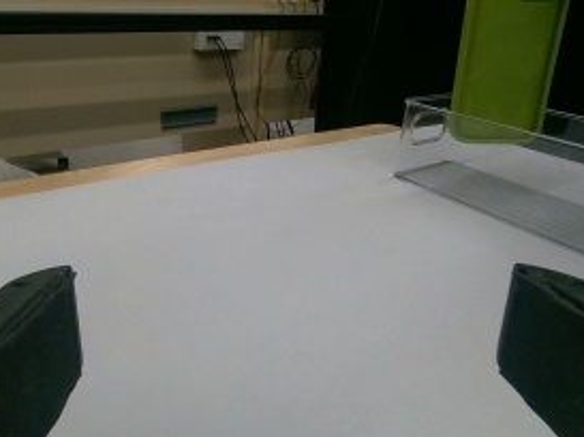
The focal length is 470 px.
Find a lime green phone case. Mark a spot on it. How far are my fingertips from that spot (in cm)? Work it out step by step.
Where the fingertips would meet: pixel (277, 288), depth ≈ 11.4 cm
Lime green phone case: pixel (512, 26), depth ≈ 38.9 cm
Ahead = object depth − fingertip depth = 38.9 − 11.4 = 27.5 cm
Right of the fingertips ≈ 22.2 cm
Down from the fingertips ≈ -20.2 cm
Total distance = √(ahead² + right² + down²) = √(27.5² + 22.2² + (-20.2)²) = 40.7 cm
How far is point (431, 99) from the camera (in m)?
0.44
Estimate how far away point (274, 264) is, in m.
0.31
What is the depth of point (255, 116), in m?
1.72
